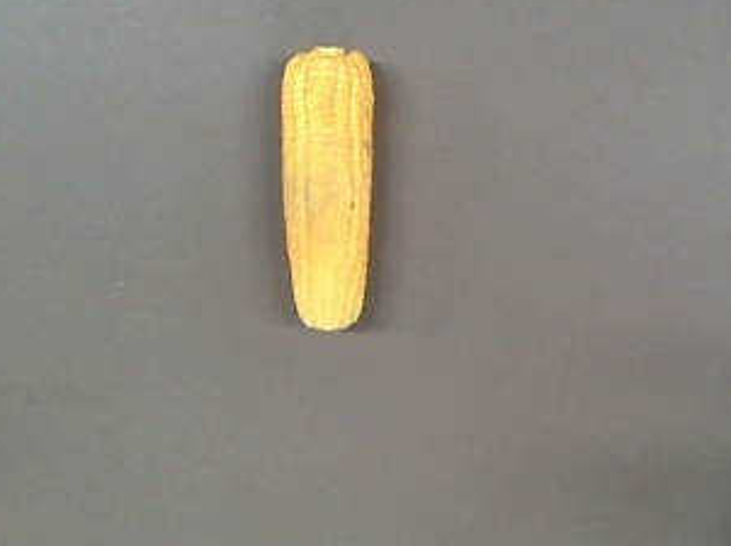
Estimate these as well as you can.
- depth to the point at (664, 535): 0.58 m
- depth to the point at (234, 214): 0.57 m
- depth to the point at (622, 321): 0.56 m
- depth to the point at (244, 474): 0.59 m
